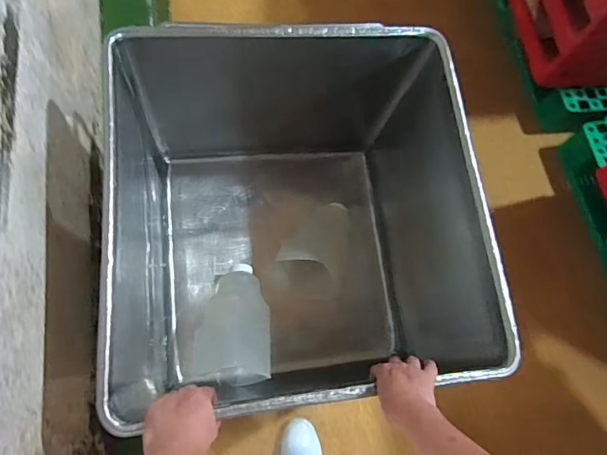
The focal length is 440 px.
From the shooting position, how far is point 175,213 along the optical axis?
1.204 metres

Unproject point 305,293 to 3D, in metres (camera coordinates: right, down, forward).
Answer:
(0.007, 0.175, 1.170)

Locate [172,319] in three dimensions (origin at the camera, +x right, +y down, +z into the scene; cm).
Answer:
(-33.1, 23.4, 112.1)

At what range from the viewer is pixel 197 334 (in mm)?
1074

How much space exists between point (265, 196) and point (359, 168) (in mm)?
285

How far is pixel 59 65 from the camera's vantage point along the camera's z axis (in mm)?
980

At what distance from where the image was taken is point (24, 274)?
700 mm

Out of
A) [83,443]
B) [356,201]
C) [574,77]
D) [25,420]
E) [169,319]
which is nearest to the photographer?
[25,420]

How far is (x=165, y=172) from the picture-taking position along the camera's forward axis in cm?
121.5

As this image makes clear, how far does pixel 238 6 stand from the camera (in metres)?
1.671

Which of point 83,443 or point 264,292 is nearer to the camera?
point 83,443

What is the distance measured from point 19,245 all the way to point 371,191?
87.6 centimetres

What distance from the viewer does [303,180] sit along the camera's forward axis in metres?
1.245

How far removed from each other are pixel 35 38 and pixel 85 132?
27.9 centimetres

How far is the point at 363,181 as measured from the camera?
4.185ft

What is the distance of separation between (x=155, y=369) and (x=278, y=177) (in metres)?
0.582

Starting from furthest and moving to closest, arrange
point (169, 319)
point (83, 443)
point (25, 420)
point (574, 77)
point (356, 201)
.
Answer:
point (574, 77) > point (356, 201) > point (169, 319) > point (83, 443) > point (25, 420)

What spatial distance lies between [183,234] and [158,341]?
29.0 centimetres

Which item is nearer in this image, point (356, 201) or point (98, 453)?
point (98, 453)

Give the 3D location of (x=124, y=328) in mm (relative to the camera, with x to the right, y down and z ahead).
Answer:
(-282, 159, 696)

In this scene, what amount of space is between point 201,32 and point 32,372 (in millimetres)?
642

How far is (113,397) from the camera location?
2.062ft

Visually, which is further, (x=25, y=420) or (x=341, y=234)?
(x=341, y=234)
